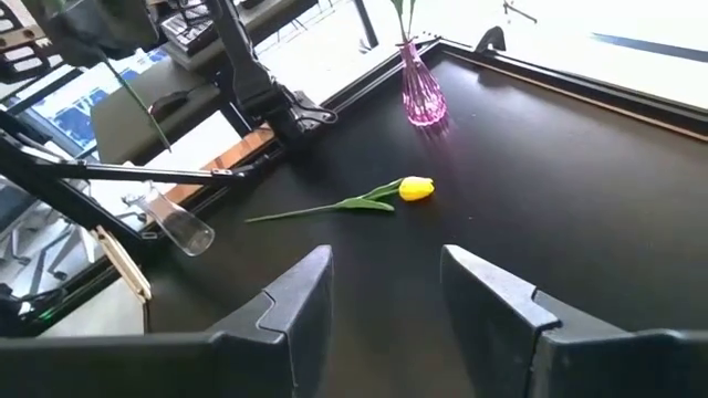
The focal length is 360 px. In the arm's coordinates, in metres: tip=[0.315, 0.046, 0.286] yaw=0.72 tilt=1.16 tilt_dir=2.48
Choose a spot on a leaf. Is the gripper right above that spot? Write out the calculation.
Leaf: pixel (355, 202)
Going straight down, the gripper lands: below the picture
Offset right in the picture ≈ -0.141 m
Offset up in the picture ≈ 0.319 m
Picture right, in the arm's axes = (cos(yaw), sin(yaw)) = (cos(0.72), sin(0.72)) = (0.752, 0.659)
Picture up, in the arm's axes = (-sin(yaw), cos(yaw)) = (-0.659, 0.752)
Move = offset right × picture right + offset up × picture up = -0.141 × (0.752, 0.659) + 0.319 × (-0.659, 0.752) = (-0.316, 0.147) m
New position = tip + move = (0.315, 0.046) + (-0.316, 0.147) = (-0.001, 0.193) m
Length of the move = √((-0.316)² + 0.147²) = 0.349 m
Lined up (within 0.02 m)? 0.349 ≥ 0.02, so no
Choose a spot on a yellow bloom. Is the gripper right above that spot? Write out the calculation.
Yellow bloom: pixel (416, 188)
Going straight down, the gripper lands: below the picture
Offset right in the picture ≈ -0.043 m
Offset up in the picture ≈ 0.305 m
Picture right, in the arm's axes = (cos(yaw), sin(yaw)) = (cos(0.72), sin(0.72)) = (0.752, 0.659)
Picture up, in the arm's axes = (-sin(yaw), cos(yaw)) = (-0.659, 0.752)
Move = offset right × picture right + offset up × picture up = -0.043 × (0.752, 0.659) + 0.305 × (-0.659, 0.752) = (-0.233, 0.201) m
New position = tip + move = (0.315, 0.046) + (-0.233, 0.201) = (0.082, 0.247) m
Length of the move = √((-0.233)² + 0.201²) = 0.308 m
Lined up (within 0.02 m)? 0.308 ≥ 0.02, so no
